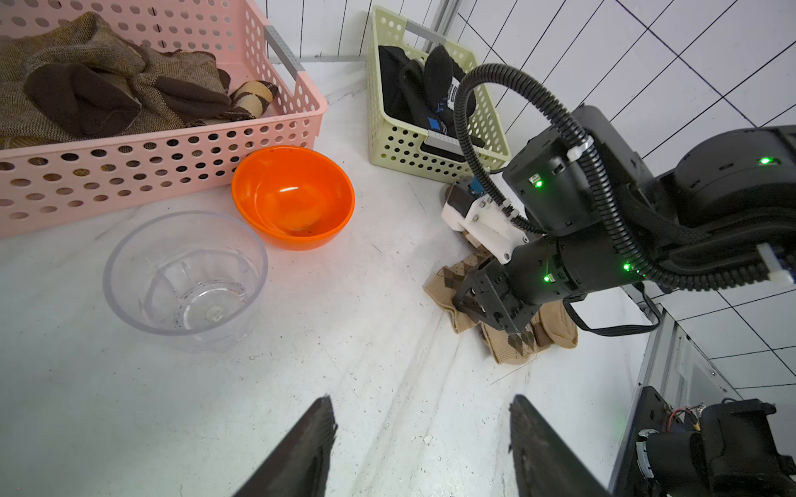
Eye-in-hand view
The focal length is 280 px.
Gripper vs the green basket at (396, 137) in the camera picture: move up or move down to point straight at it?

Up

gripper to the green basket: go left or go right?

Left

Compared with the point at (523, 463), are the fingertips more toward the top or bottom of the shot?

Top

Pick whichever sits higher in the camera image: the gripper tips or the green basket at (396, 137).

The green basket at (396, 137)

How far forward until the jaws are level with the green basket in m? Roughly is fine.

Roughly 0.33 m

